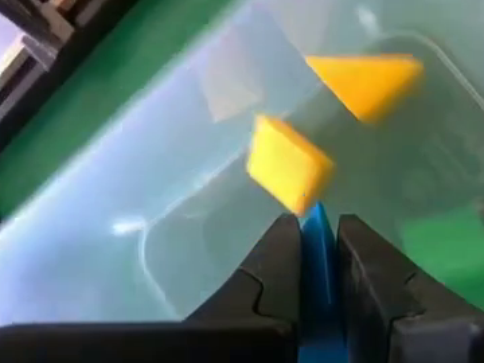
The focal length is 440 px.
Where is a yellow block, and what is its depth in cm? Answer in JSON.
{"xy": [289, 166], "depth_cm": 16.1}
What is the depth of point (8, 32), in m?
0.249
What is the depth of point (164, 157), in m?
0.213
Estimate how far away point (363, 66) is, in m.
0.141
